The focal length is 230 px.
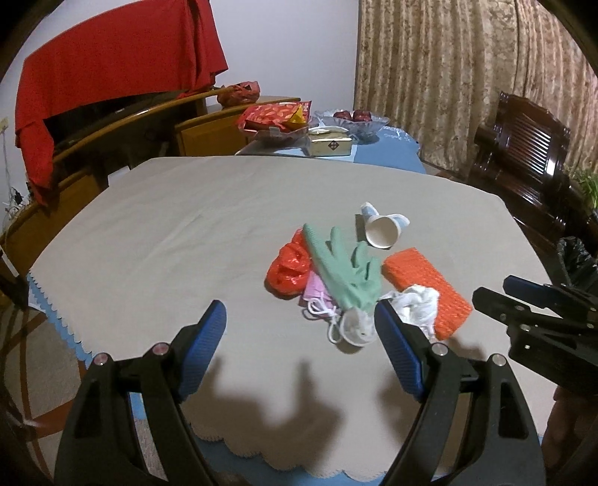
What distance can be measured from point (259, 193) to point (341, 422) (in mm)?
417

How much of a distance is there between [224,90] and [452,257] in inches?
50.73

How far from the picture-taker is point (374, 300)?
251 mm

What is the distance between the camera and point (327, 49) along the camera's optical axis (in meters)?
1.611

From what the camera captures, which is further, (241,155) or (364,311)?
(241,155)

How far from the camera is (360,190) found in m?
0.457

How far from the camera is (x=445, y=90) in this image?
1440mm

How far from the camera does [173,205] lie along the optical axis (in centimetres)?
44.1

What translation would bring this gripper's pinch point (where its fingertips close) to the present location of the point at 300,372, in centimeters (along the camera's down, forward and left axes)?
(8.9, 6.9, 0.1)

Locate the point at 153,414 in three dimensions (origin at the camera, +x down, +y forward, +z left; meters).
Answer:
(0.049, 0.042, 0.043)

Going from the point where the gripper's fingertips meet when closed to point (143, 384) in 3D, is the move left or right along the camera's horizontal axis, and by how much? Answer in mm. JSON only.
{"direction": "left", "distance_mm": 52}

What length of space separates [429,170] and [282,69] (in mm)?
1582

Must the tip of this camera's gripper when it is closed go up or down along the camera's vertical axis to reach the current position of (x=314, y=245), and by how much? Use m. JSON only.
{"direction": "up", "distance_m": 0.035}

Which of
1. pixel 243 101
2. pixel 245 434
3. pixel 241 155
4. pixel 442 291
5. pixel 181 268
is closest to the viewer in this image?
pixel 245 434

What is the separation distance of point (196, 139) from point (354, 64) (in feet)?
6.722

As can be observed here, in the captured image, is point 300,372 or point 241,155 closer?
point 300,372

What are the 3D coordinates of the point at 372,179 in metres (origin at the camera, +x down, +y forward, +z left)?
(-0.150, 0.492, -0.161)

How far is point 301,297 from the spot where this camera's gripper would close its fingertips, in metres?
0.141

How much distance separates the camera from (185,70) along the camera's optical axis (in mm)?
792

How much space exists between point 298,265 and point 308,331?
0.241 feet

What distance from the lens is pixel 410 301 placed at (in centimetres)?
21.8

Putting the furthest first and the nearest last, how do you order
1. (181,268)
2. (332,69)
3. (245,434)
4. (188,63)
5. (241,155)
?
(332,69)
(188,63)
(241,155)
(181,268)
(245,434)

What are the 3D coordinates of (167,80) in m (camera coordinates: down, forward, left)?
(-0.838, 0.792, 0.682)

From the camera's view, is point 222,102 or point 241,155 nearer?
point 241,155

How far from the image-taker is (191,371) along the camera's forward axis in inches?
2.77

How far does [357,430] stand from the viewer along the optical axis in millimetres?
151

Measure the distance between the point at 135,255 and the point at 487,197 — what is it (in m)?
0.818
